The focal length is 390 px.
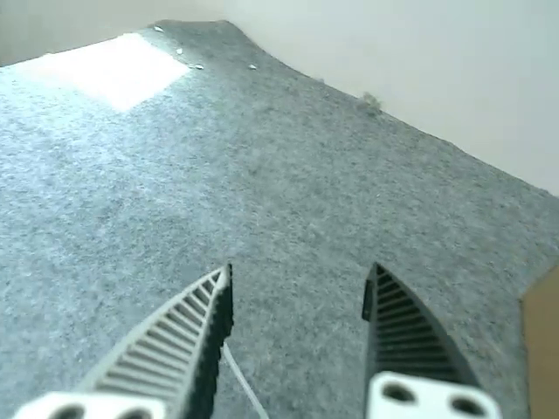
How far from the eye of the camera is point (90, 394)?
0.07m

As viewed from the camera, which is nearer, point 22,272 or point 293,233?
point 22,272

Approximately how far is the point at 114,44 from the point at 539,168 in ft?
1.58

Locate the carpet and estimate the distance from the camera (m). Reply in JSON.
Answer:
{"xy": [121, 65], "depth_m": 0.422}

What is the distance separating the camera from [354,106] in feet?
1.53

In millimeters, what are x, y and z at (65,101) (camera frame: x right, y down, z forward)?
(-191, -99, 356)

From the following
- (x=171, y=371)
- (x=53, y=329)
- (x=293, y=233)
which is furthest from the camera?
(x=293, y=233)

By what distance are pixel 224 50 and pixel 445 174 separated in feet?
1.00

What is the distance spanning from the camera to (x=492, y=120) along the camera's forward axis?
1.352 ft

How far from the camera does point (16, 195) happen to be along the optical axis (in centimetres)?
26.8

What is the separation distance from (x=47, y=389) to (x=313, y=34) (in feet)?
1.46

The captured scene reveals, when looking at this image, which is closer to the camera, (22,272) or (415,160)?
(22,272)

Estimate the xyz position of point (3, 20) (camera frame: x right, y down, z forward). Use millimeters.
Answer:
(-621, -433, 882)

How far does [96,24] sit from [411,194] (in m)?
0.64

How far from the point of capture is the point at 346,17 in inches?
17.51

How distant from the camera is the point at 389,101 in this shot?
0.46 m

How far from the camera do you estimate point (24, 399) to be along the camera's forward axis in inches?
7.18

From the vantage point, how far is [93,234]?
257 millimetres
